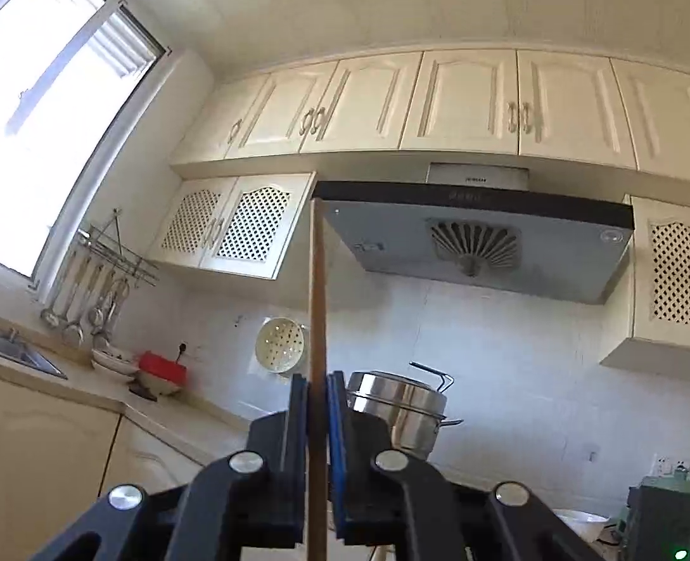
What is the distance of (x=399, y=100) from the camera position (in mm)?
1266

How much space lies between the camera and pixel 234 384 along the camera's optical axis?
1.568 meters

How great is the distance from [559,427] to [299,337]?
39.20 inches

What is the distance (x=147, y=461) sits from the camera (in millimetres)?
871

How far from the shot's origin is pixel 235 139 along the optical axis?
1.536 meters

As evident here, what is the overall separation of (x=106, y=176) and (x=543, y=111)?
1662 millimetres

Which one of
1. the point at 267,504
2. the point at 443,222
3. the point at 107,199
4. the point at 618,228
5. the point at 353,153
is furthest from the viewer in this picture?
the point at 107,199

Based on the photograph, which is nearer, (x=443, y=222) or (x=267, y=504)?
(x=267, y=504)

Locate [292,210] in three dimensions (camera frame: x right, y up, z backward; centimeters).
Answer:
(-18.8, 25.2, -138.6)

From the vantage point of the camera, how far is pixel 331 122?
134.2 cm

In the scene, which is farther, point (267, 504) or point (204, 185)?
point (204, 185)

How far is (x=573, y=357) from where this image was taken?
1.119 m

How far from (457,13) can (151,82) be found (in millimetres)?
1412

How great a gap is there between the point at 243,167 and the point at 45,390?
1.128 m

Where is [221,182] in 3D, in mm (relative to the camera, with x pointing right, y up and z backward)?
(-542, 439, -1634)

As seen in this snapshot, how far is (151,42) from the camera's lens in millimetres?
1503

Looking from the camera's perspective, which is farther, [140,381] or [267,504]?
[140,381]

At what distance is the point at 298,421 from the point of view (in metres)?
0.095

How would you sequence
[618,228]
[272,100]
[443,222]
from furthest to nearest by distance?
[272,100]
[443,222]
[618,228]

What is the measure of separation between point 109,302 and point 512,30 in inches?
77.40

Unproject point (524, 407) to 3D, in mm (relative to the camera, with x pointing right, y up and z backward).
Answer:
(587, -402, -1120)

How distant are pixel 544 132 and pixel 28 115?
6.013ft

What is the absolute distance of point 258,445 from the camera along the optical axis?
0.086 m
